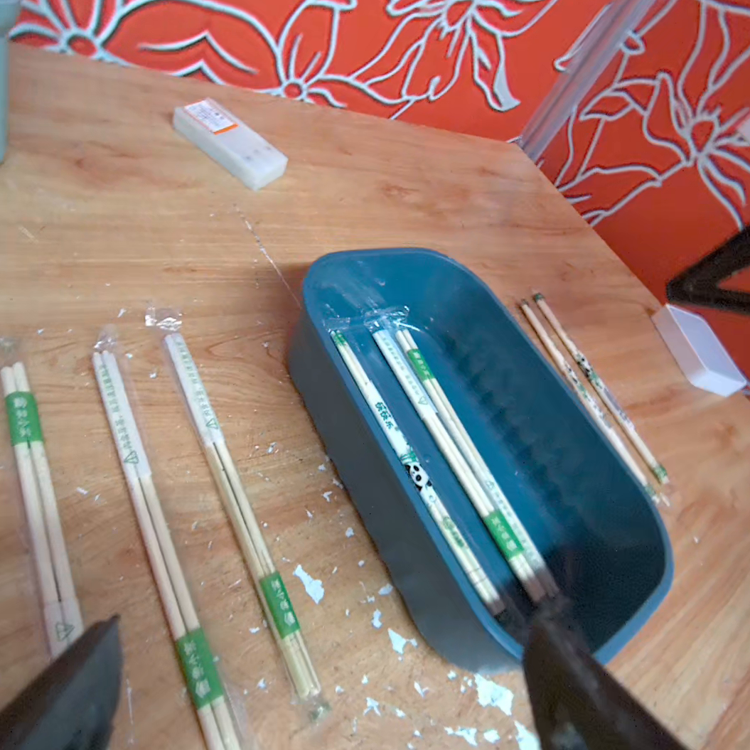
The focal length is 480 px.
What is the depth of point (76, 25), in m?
0.437
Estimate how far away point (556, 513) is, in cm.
32.6
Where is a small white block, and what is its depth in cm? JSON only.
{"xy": [233, 144], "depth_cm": 42.1}
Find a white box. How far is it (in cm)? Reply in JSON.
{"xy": [711, 372], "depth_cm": 53.1}
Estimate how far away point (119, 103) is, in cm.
42.2
